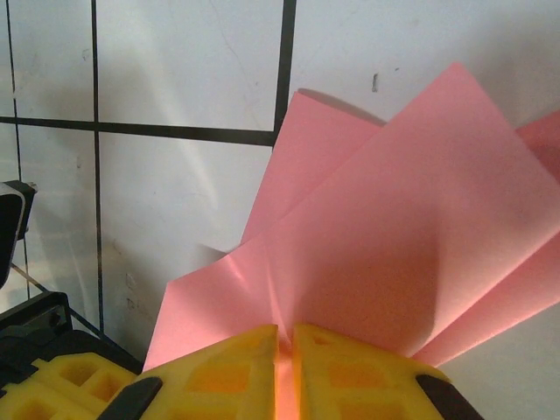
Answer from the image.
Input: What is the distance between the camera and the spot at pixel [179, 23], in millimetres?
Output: 109
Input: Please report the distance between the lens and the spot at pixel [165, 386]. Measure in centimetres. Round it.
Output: 6
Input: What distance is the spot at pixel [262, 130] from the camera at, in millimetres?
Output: 94
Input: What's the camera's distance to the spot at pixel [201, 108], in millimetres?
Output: 107
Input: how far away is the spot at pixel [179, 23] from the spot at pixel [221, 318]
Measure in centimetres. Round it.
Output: 10
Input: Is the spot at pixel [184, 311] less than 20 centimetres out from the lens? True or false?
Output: True.
